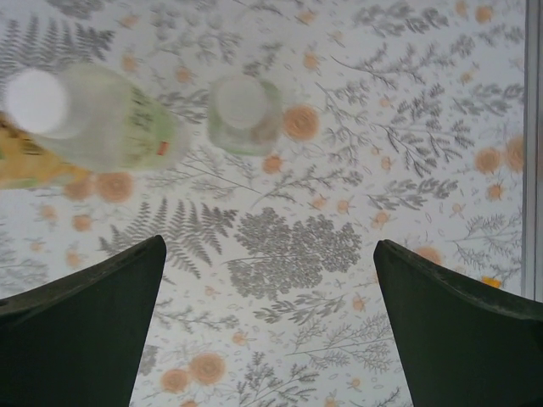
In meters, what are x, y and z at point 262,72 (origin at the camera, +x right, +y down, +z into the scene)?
(-0.012, -0.141, 0.362)

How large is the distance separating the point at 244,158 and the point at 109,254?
0.187 metres

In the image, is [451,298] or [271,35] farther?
[271,35]

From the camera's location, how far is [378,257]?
0.144 metres

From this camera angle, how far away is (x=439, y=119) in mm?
376

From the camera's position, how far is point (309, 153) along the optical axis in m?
0.373

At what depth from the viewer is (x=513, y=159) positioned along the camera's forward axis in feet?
1.263

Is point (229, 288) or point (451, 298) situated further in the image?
point (229, 288)

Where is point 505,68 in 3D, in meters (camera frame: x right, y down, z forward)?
(0.263, -0.152, 0.375)

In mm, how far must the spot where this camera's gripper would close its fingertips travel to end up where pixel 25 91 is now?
131

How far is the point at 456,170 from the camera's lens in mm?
383

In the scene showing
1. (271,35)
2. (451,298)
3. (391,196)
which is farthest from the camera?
(391,196)

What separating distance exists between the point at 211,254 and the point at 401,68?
0.979 feet

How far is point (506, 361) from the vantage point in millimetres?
66

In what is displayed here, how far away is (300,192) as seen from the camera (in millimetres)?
377

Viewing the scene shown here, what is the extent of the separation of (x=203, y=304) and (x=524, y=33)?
1.567 ft

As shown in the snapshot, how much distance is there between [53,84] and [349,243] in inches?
12.50

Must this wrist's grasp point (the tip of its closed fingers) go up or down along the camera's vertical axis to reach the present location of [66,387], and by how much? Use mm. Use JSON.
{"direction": "down", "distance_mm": 26}

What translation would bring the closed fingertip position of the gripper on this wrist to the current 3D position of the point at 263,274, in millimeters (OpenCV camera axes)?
(-9, 64, 234)

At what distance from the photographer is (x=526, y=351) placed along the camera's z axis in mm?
61

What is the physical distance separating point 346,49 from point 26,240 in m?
0.412

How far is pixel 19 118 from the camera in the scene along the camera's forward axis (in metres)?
0.151

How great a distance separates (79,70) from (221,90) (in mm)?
80

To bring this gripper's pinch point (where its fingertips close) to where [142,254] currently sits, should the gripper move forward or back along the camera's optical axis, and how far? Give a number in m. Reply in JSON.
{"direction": "back", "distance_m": 0.025}

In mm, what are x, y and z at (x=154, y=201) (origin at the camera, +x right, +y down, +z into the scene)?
(-131, -1, 370)

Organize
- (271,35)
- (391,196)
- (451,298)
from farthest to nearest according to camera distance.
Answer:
(391,196) → (271,35) → (451,298)

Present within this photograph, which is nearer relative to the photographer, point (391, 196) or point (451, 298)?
point (451, 298)
